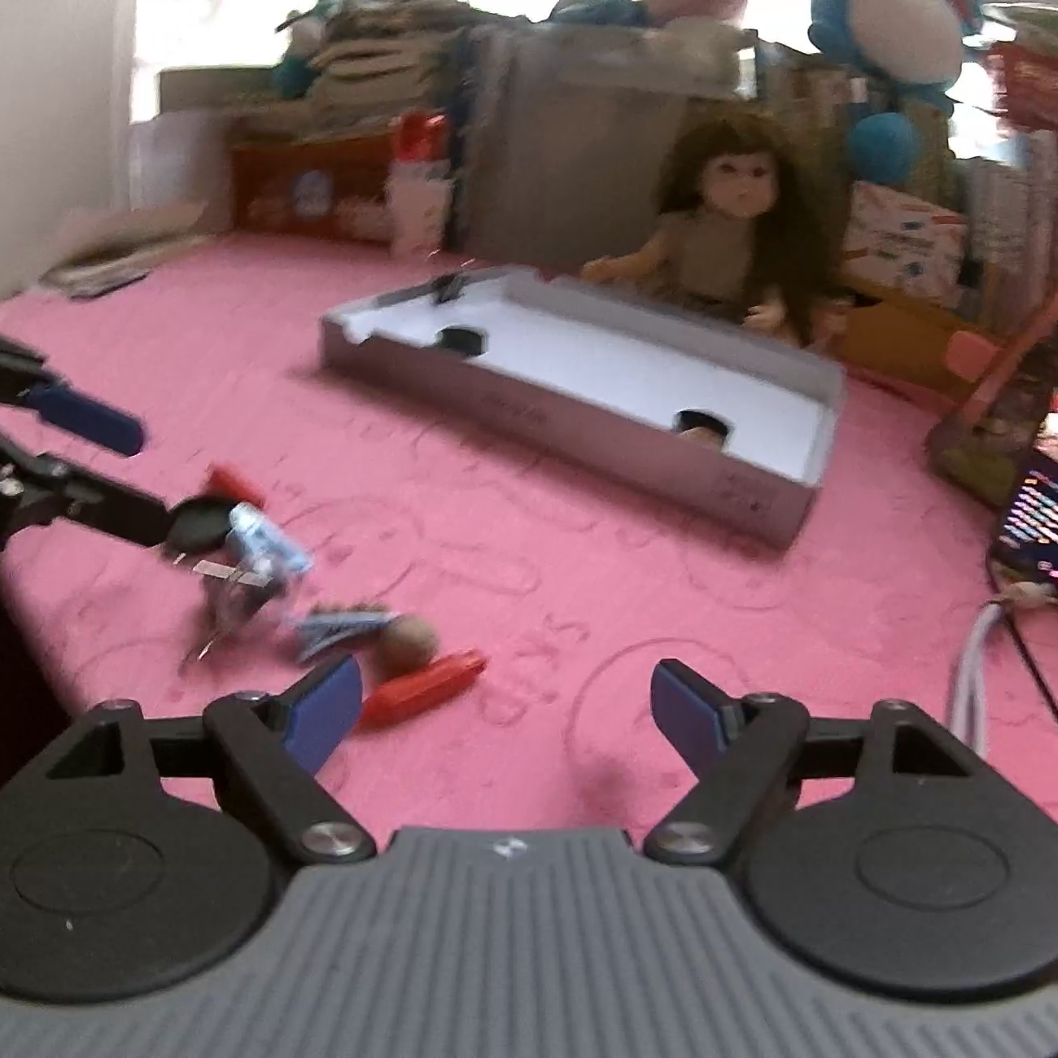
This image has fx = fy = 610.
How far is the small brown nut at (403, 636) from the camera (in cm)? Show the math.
True size ≈ 1.7 cm
Edge pixels: (397, 617), (415, 670)
Size in pixels = √((415 − 397)² + (670 − 617)²) = 56 px
Depth = focal length × true size ÷ size in pixels = 610 × 1.7 ÷ 56 = 18.5 cm
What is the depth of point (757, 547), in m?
0.262
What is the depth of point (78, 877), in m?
0.041
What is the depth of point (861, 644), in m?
0.215
